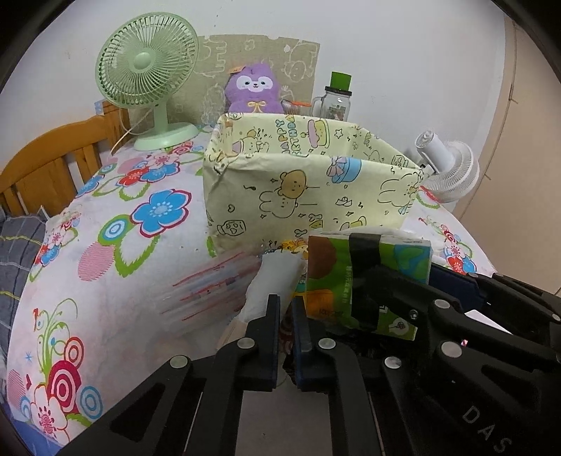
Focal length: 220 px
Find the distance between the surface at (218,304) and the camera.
15.1cm
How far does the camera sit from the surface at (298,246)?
18.3cm
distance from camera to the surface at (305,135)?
26.3cm
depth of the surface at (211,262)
15.9cm
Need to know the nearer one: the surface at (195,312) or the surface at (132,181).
The surface at (195,312)
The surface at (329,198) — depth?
16.6cm
